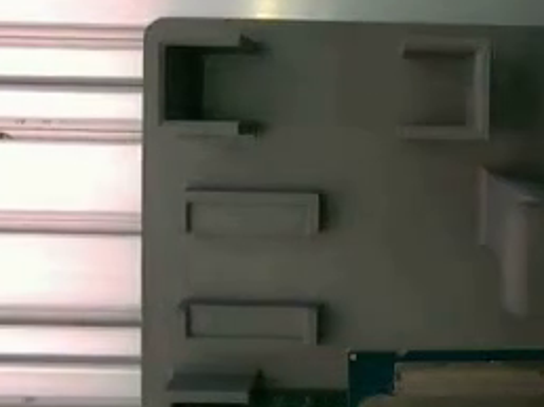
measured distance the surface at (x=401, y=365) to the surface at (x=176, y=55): 207 millimetres
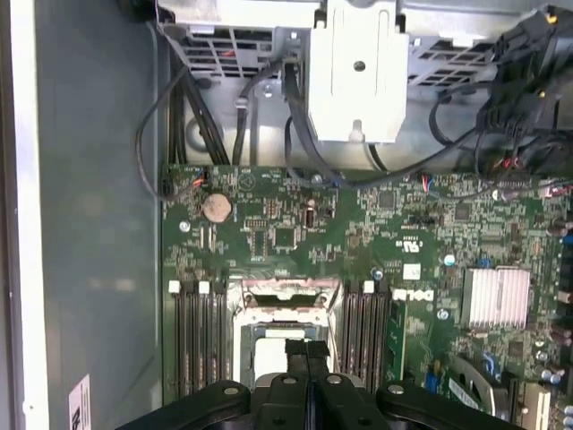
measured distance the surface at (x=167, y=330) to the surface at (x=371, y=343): 153 millimetres
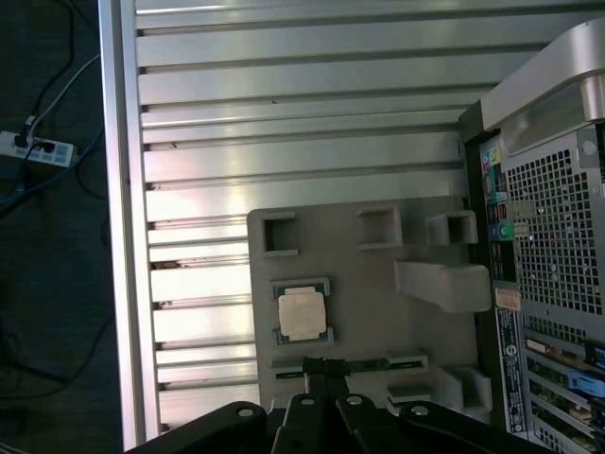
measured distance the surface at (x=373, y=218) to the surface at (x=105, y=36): 330 millimetres
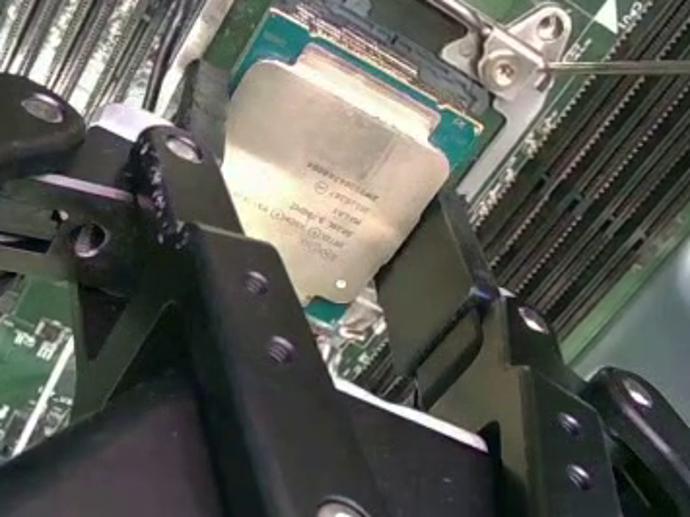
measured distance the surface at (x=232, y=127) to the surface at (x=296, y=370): 68 millimetres
